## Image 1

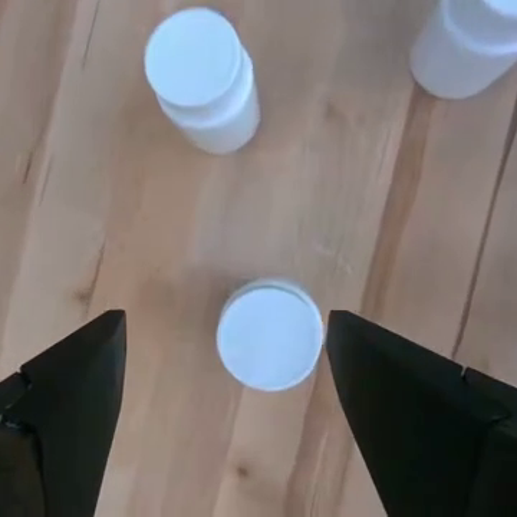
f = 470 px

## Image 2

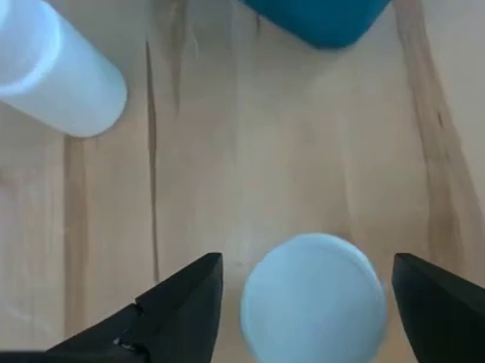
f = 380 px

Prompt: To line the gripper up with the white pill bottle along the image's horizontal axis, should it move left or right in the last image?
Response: left

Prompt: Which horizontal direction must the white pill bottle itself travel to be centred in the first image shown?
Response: left

